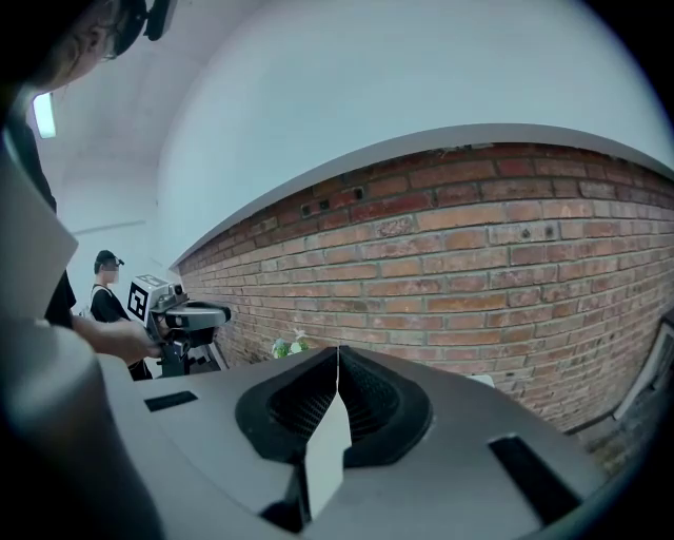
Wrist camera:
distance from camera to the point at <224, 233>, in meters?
0.83 m
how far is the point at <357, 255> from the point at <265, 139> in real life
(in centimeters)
46 cm
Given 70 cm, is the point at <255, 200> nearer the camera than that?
Yes
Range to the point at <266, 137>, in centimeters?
38 cm
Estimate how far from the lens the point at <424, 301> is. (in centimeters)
43 cm
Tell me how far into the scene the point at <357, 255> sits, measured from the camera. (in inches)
20 in
